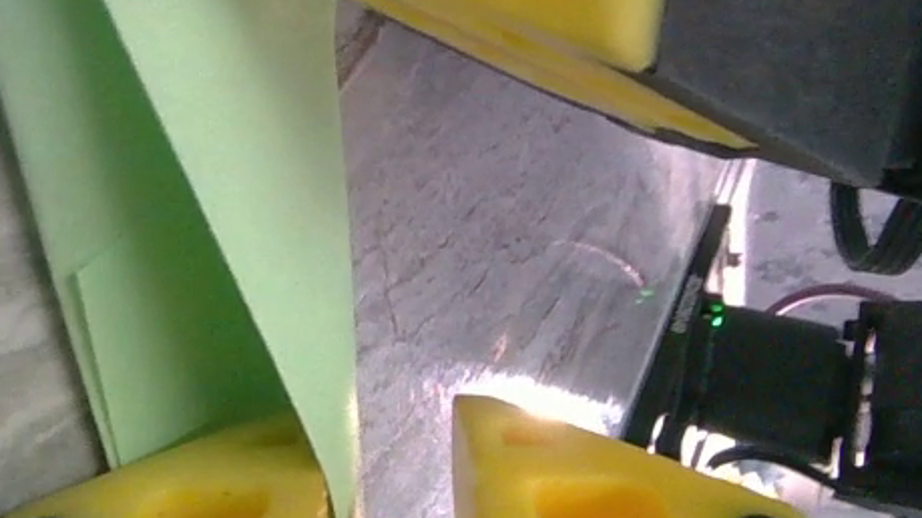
Measure how far the paper at (195,123) is from the gripper's fingertips. Answer in centimetres. Round it.
Answer:
~5 centimeters
